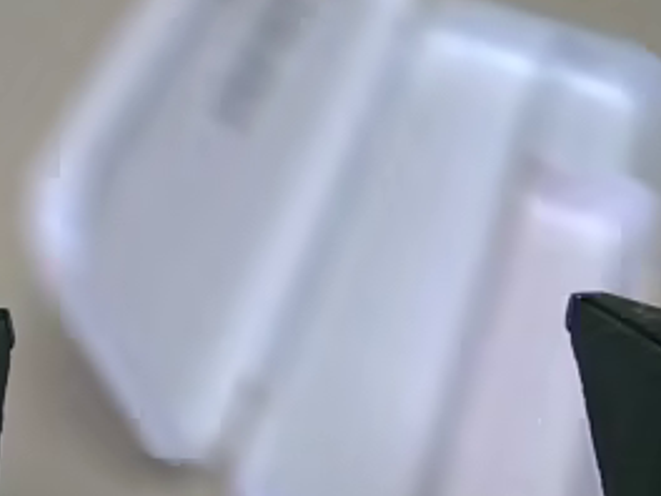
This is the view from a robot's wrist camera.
Operator: Give me the range from the camera to the case located at (374,299). Give it in centimetres. Roughly is fine. Say it as you would aloud.
Robot: Twenty-seven centimetres.
Operator: What is the depth value of pixel (98,474), in centimetres? Roughly is fine. Say it as you would aloud.
Robot: Twenty-three centimetres.
Operator: I want to know how far pixel (48,344) is from the camera. Give it in centimetres. Roughly is fine. Say it as you would aloud.
Robot: Twenty-five centimetres.
Operator: What's the z-distance of pixel (71,356) from the camera, in centimetres? Roughly is fine. Say it as you would aloud.
Robot: Twenty-four centimetres.
